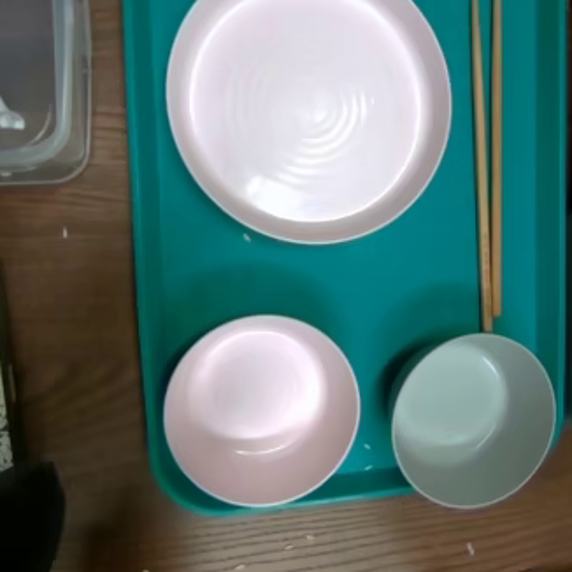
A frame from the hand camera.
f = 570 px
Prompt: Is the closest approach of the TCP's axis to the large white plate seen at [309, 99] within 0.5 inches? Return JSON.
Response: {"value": false}

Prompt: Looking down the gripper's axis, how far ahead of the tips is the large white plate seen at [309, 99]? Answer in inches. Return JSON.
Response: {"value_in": 12.9}

